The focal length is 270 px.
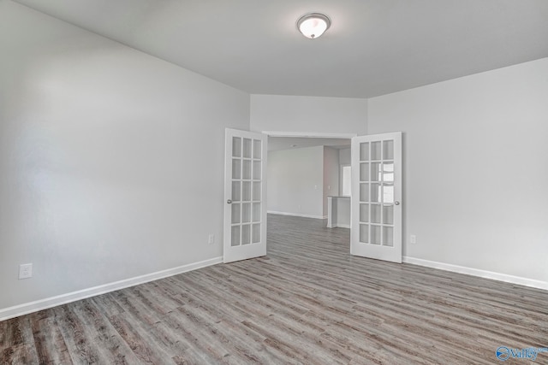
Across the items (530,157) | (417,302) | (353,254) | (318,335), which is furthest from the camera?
(353,254)

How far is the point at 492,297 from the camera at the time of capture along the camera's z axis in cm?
285

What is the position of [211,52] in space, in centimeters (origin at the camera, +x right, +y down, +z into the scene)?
(-72, -151, 310)

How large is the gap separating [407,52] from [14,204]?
13.6 feet

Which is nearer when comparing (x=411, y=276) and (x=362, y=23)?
(x=362, y=23)

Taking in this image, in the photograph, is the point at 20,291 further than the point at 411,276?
No

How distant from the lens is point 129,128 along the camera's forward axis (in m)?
3.04

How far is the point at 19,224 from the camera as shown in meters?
2.34

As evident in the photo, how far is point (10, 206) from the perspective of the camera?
7.53 feet

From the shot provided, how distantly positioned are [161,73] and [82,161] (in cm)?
141

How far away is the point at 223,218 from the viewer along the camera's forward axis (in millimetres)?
4043

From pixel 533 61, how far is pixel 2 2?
216 inches

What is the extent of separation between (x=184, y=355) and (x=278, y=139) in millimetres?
6501

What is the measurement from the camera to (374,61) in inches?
126

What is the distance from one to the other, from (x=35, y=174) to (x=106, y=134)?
728 millimetres

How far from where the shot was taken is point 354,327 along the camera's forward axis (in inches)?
87.6

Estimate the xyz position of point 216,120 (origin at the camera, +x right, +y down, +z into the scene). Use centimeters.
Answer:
(-86, -92, 397)

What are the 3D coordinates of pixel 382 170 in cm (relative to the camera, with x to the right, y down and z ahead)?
(174, -19, 429)

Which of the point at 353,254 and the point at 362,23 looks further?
the point at 353,254

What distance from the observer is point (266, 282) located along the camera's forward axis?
10.6ft

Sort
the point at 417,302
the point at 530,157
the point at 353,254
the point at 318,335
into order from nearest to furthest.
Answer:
the point at 318,335 → the point at 417,302 → the point at 530,157 → the point at 353,254

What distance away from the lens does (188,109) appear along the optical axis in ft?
11.9

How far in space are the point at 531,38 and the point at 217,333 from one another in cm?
410
